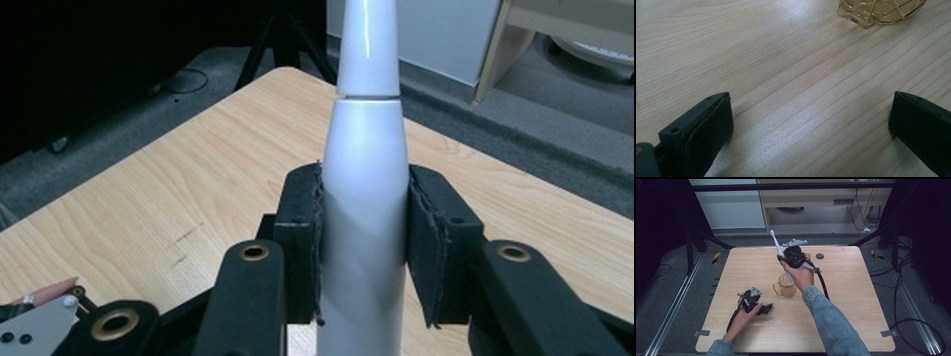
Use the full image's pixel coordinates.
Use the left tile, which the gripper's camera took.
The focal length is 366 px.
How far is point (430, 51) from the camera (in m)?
1.384
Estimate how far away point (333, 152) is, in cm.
9.0
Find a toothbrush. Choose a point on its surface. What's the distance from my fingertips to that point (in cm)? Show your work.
Where the fingertips would meet: at (358, 192), depth ~ 11.2 cm
Toothbrush: at (364, 206), depth ~ 8.7 cm
Forward = object depth - fingertip depth = 8.7 - 11.2 = -2.5 cm
Right of the fingertips ~ 0.0 cm
Down from the fingertips ~ 0.2 cm
Straight-line distance = sqrt(forward**2 + right**2 + down**2) = sqrt((-2.5)**2 + 0.0**2 + 0.2**2) = 2.5 cm
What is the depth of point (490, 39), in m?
1.228
